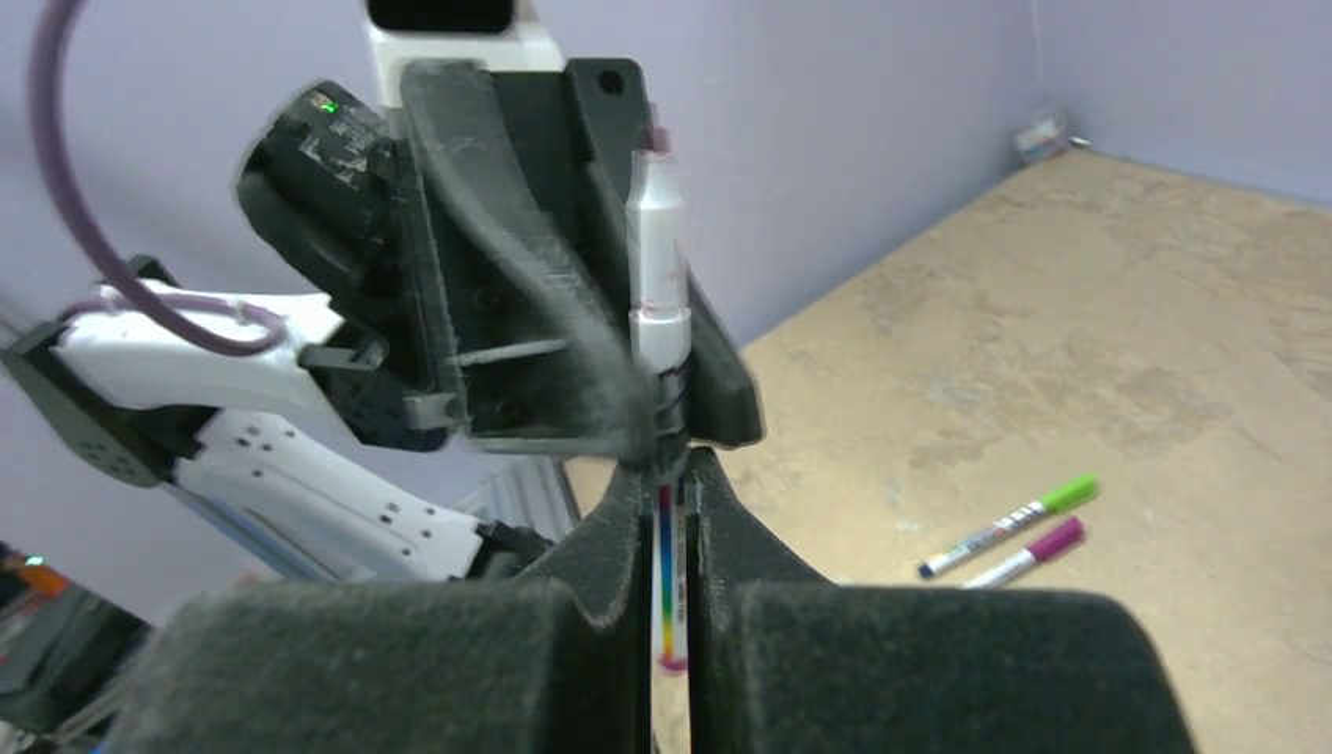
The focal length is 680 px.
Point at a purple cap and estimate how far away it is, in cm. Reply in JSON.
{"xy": [1051, 545], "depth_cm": 46.3}
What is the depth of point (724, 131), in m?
0.713
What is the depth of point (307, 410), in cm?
33.6
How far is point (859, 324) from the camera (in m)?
0.736
